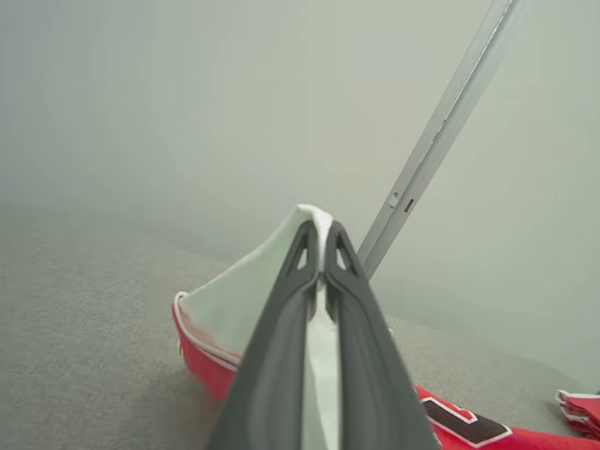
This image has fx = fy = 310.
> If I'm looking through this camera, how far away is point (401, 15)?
0.543 m
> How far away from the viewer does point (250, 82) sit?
0.589 m
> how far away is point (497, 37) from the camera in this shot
0.561 m
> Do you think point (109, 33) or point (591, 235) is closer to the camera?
Point (109, 33)
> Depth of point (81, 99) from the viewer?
0.597 m
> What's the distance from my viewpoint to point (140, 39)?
0.555 m
